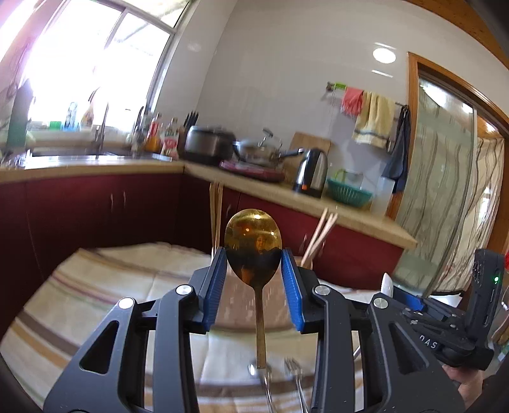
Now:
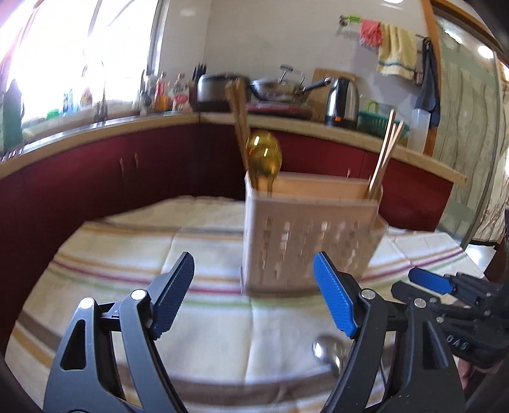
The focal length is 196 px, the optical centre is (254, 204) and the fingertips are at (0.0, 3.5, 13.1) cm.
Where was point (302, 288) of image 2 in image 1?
[244, 327]
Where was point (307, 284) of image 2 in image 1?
[249, 324]
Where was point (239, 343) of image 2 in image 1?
[197, 357]
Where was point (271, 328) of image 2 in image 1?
[220, 350]
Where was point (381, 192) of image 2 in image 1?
[310, 267]
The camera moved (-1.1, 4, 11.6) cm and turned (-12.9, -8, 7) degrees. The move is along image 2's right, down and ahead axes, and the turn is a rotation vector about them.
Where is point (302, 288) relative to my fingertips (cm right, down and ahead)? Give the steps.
In image 1: (244, 327)
Lens distortion: too large to triangulate
Depth by eye ≈ 23.0 cm
Right of the camera ≈ 6.1 cm
Down from the camera ≈ 10.7 cm
From the fingertips = (right, down, depth) - fingertips = (6.1, 10.7, 23.0) - (0.0, 3.5, 13.1) = (6.1, 7.2, 9.9) cm
If I closed now, would that point be between the fingertips? no
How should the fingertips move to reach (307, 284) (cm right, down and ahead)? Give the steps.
In image 1: (249, 324)
Lens distortion: too large to triangulate
Depth by eye ≈ 22.8 cm
Right of the camera ≈ 6.7 cm
Down from the camera ≈ 10.1 cm
From the fingertips = (right, down, depth) - fingertips = (6.7, 10.1, 22.8) - (0.0, 3.5, 13.1) = (6.7, 6.6, 9.7) cm
If I closed now, would that point be between the fingertips? no
